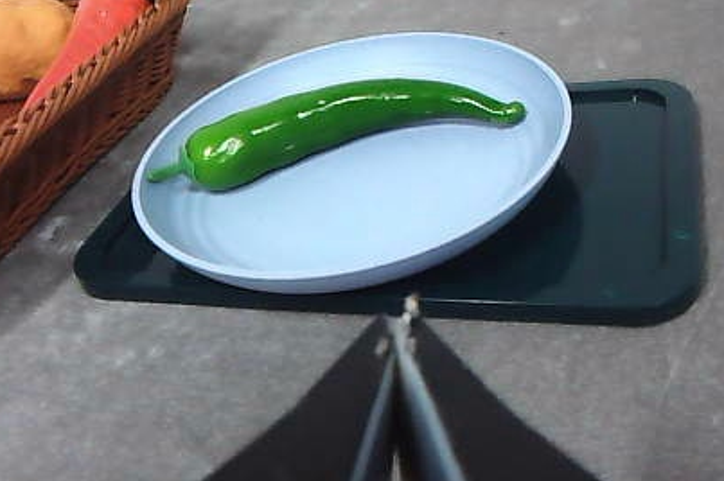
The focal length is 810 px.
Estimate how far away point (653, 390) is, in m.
0.259
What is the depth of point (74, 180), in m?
0.431
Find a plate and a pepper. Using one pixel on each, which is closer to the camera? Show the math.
Plate: at (401, 221), depth ≈ 34.8 cm
Pepper: at (345, 122), depth ≈ 39.6 cm
Compare the depths: 34.8 < 39.6
Closer: plate
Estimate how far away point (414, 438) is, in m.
0.106
